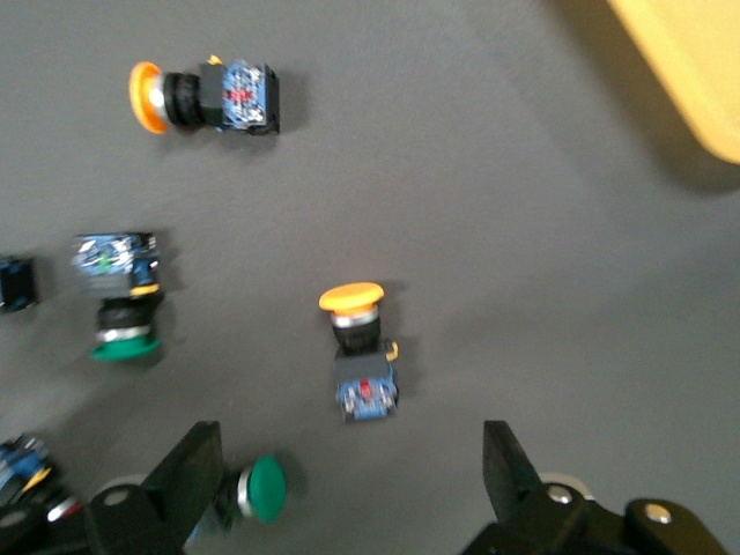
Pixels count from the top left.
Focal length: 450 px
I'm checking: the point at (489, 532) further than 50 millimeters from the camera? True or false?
true

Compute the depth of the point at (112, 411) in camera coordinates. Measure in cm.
31.3

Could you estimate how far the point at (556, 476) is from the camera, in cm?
29.9

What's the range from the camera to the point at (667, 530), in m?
0.090

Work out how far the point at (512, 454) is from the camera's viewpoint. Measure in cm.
12.4

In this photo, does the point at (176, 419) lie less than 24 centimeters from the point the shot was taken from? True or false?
false

